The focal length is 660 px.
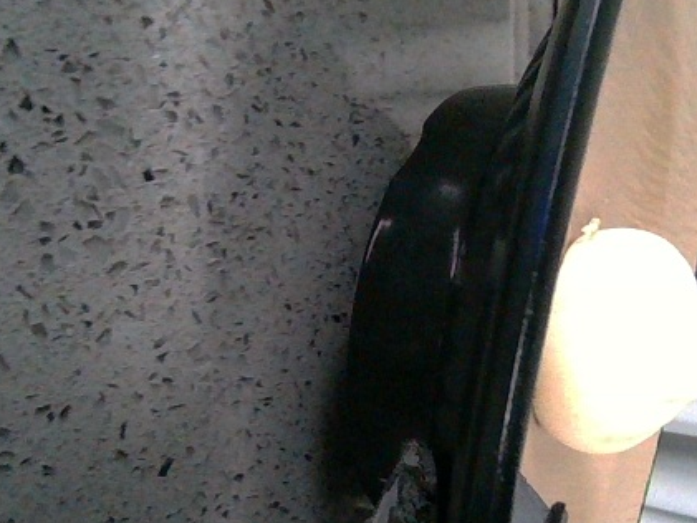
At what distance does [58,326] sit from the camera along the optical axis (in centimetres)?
8.6

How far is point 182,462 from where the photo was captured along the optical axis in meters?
0.11

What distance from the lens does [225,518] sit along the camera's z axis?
0.12 metres

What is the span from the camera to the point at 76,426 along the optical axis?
0.09 meters

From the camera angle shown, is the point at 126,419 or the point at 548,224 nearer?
the point at 548,224

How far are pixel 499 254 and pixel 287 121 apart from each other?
7.0cm

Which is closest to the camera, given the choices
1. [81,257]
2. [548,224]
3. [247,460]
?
[548,224]

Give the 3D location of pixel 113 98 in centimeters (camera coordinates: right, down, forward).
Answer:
(-3.2, -2.2, 9.3)

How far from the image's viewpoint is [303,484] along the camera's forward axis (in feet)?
0.45

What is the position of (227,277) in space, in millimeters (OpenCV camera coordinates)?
(-21, 3, 115)

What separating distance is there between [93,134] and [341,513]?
103 mm

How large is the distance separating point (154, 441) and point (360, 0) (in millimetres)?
103

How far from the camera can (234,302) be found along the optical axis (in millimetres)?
116

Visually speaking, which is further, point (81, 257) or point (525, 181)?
point (81, 257)

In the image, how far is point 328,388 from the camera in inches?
5.70

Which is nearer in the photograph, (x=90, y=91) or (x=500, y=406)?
(x=500, y=406)

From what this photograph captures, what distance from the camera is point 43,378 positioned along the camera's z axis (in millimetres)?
85

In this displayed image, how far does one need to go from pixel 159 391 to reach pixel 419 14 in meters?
0.12

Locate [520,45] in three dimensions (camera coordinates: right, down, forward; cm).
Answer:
(6.6, -8.2, 25.5)

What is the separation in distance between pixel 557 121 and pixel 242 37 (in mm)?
67

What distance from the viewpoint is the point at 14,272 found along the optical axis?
0.08 metres

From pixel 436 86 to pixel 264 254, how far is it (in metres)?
0.09

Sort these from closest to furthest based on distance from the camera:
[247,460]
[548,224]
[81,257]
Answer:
1. [548,224]
2. [81,257]
3. [247,460]
